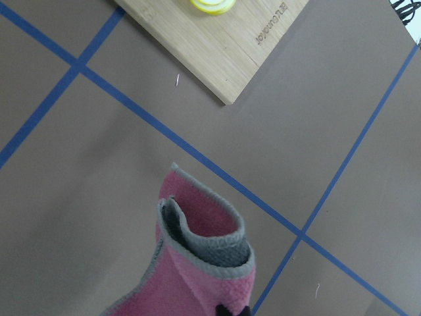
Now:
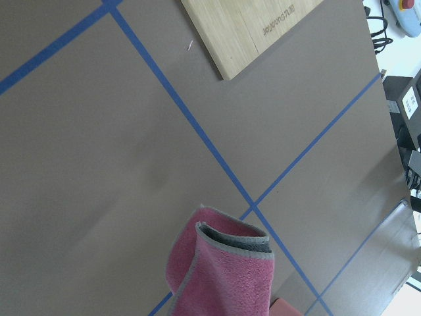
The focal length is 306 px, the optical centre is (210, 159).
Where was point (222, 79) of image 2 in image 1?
[223, 105]
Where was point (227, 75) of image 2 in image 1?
[228, 99]
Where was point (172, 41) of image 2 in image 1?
[156, 81]
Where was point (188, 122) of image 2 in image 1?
[197, 161]
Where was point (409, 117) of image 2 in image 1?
out of view
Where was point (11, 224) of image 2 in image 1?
out of view
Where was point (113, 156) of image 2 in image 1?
[122, 219]
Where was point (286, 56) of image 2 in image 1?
[293, 59]
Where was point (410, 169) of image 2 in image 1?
out of view
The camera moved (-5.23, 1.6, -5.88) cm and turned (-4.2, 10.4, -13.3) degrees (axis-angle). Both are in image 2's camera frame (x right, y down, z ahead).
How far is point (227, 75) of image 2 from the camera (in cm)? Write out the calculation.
In image 1: (228, 99)
Lens distortion: small
Corrected for the turn = (228, 99) rotated by (4.2, -10.4, 13.3) degrees = (189, 75)
Shift in x = 189 - 227 = -38 px
Pixels from centre = 189 - 210 = -21 px
Depth = (focal length × move right - pixels from centre × move ahead) / shift = (306 × (-5.23) - (-21) × (-5.88)) / (-38) = (-1600.38 - 123.48) / (-38) = -1723.86 / (-38) = 45.4 cm
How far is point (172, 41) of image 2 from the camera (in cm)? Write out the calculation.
In image 1: (156, 81)
Lens distortion: small
Corrected for the turn = (156, 81) rotated by (4.2, -10.4, 13.3) degrees = (119, 35)
Shift in x = 119 - 172 = -53 px
Pixels from centre = 119 - 210 = -91 px
Depth = (focal length × move right - pixels from centre × move ahead) / shift = (306 × (-5.23) - (-91) × (-5.88)) / (-53) = (-1600.38 - 535.08) / (-53) = -2135.46 / (-53) = 40.3 cm
